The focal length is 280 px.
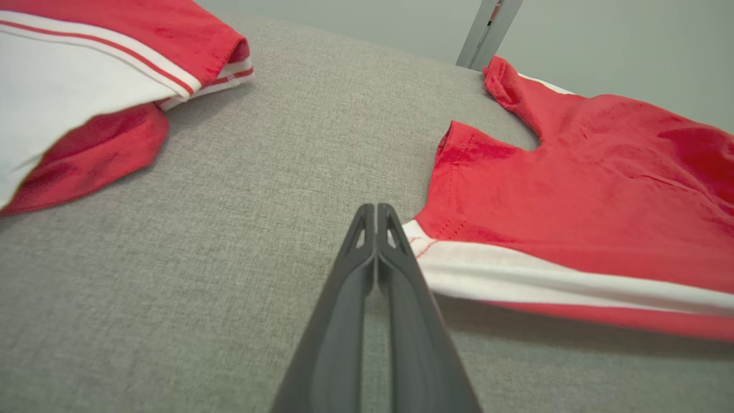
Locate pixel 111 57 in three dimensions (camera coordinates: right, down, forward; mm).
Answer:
(-135, -75, 140)

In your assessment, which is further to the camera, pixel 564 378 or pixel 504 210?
pixel 504 210

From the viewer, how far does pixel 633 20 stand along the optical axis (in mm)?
546

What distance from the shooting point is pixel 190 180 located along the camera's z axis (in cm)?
14.5

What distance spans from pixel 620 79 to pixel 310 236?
33.67 inches

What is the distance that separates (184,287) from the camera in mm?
114

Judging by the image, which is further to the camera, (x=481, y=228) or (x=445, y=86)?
(x=445, y=86)

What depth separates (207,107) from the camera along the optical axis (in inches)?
7.21

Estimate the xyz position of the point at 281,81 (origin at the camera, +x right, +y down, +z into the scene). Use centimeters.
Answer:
(-6.8, -9.4, 22.2)

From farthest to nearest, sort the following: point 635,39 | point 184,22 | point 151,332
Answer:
point 635,39, point 184,22, point 151,332

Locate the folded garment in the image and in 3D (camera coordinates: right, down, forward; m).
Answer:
[85,69], at (-0.141, -0.065, 0.131)

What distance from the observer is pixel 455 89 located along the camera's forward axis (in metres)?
0.281

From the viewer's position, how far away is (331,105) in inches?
8.35

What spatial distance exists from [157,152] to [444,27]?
61.6 centimetres

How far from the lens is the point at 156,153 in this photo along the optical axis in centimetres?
15.1

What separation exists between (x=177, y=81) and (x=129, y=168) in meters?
0.055

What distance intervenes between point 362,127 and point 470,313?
13.8 cm

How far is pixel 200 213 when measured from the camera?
13.5 centimetres
